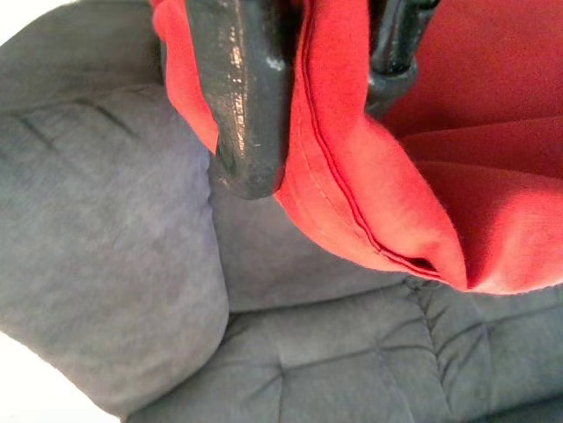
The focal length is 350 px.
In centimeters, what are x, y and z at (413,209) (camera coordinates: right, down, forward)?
(2.3, 0.0, 6.1)

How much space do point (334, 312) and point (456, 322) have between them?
32.9 cm

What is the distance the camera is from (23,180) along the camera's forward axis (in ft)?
0.870

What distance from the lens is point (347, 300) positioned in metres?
0.830

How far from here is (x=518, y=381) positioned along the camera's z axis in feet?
2.776

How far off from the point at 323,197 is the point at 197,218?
0.370m

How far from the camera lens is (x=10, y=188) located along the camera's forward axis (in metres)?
0.263

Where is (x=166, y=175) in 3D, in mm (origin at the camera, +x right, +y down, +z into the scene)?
(-114, -34, 338)

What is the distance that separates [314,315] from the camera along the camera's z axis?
2.627 feet

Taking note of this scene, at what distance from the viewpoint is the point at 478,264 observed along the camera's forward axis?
70 millimetres

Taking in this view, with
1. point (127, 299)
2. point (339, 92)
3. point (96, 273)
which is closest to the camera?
point (339, 92)

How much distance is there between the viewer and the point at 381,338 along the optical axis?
32.48 inches

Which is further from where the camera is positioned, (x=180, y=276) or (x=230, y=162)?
(x=180, y=276)

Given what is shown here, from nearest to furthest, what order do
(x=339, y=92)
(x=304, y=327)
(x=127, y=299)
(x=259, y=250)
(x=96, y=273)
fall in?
(x=339, y=92), (x=96, y=273), (x=127, y=299), (x=259, y=250), (x=304, y=327)

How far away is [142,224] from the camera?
1.117ft

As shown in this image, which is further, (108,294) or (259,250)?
(259,250)

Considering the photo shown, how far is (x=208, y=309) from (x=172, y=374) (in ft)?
0.579

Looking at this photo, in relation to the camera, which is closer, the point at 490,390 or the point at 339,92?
the point at 339,92

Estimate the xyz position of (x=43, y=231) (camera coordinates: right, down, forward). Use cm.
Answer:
(-20.0, 1.7, 28.7)

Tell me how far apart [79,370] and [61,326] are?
0.469 feet

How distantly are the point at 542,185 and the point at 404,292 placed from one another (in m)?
0.879

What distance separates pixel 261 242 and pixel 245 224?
2.17 inches

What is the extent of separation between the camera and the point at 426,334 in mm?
863
